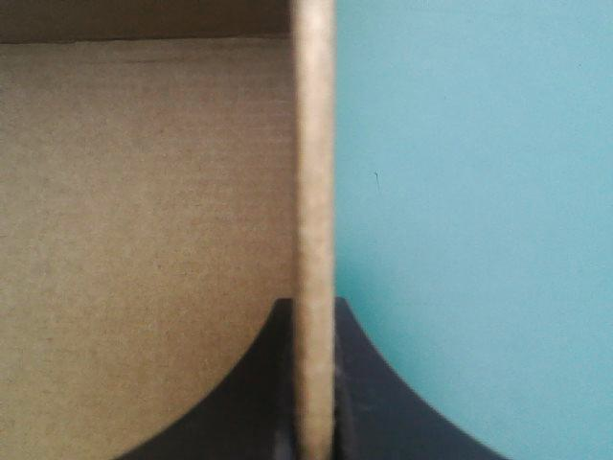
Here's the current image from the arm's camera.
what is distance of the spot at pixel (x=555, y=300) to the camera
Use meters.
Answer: 0.35 m
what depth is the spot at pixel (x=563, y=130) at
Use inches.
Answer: 15 in
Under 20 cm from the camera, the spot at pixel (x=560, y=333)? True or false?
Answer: False
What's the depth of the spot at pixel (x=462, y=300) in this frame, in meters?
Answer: 0.35 m
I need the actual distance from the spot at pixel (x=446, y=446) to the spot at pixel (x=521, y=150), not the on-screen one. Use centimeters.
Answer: 36 cm
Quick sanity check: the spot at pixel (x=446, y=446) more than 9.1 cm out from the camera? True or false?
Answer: False
